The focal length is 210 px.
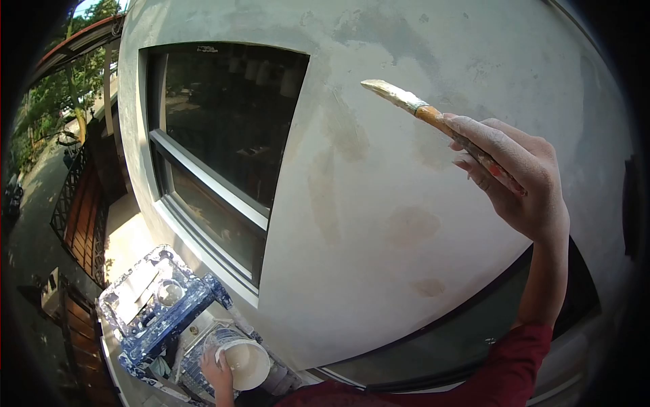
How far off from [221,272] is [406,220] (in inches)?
37.18

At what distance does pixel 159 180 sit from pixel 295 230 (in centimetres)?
112.5

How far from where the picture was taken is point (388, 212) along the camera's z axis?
324mm

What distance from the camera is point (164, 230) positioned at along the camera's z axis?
120.3cm

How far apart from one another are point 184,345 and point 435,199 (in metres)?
2.522

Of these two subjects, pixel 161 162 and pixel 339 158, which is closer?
pixel 339 158

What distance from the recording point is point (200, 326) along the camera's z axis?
5.555 feet

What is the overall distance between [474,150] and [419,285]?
12.34 inches

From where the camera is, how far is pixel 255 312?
0.912 meters

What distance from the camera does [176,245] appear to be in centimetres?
111.4

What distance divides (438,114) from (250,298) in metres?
0.991

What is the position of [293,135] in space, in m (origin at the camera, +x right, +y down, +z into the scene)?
(-0.048, -0.127, 0.344)

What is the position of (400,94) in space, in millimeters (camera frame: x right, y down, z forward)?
(73, -105, 161)

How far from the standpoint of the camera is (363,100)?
261 mm

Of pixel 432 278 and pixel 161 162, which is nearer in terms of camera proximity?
pixel 432 278

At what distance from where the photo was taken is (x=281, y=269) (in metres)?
0.573

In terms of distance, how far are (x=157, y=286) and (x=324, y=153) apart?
0.434m

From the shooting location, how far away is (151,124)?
2.602 feet

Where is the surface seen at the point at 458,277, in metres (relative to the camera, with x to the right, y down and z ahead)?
(0.251, 0.127, 0.308)

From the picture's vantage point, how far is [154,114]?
781mm
